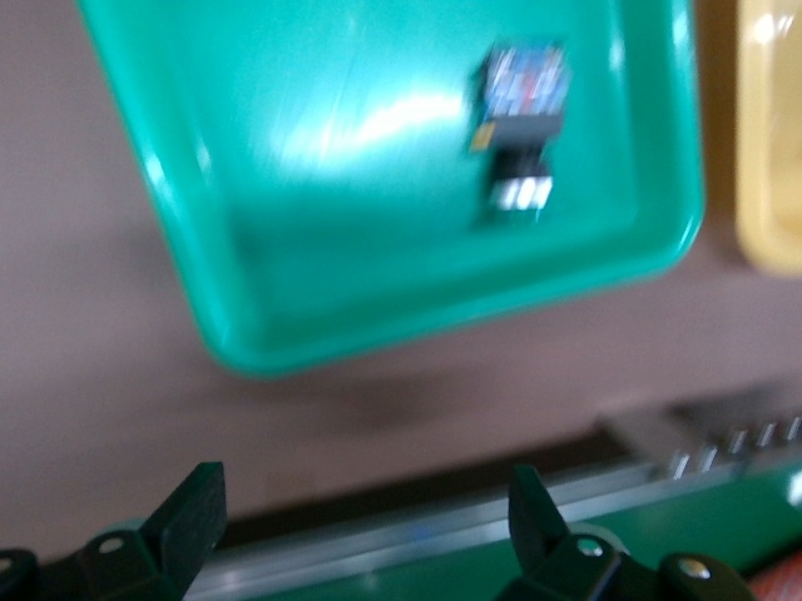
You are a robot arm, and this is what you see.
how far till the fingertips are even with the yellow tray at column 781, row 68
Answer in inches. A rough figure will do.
4 in
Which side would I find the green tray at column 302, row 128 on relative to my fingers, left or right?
Left
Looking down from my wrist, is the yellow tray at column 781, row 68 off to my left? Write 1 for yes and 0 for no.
0
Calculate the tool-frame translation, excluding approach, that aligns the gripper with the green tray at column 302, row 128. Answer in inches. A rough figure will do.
Left by 1 in, then up by 5 in
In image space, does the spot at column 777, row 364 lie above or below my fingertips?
Above
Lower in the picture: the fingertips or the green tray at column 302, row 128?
The fingertips
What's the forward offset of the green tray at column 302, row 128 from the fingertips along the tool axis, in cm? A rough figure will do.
9 cm
